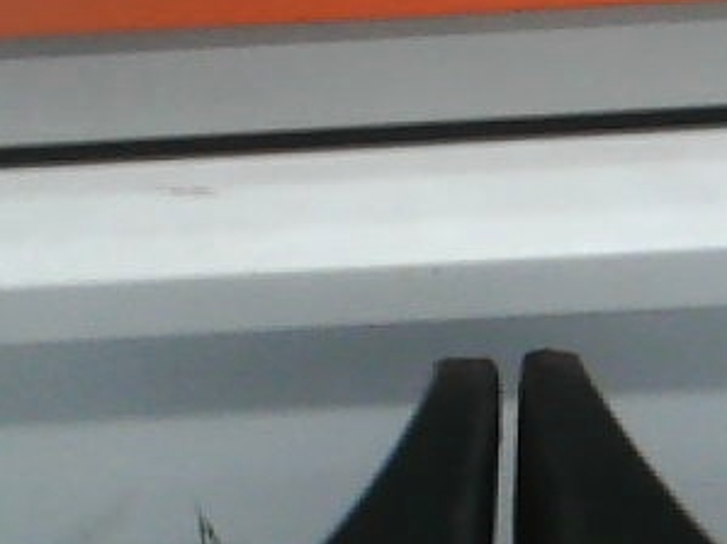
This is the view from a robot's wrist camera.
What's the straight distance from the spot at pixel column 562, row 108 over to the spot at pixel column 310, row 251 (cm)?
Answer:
~9.8 centimeters
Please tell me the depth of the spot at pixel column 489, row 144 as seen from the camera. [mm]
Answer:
~379 millimeters
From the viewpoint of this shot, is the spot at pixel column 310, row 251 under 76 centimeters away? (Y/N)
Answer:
Y
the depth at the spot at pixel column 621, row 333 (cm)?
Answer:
~34.1 centimeters
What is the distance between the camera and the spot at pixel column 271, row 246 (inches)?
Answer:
~13.6 inches
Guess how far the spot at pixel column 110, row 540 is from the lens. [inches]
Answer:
~15.7 inches
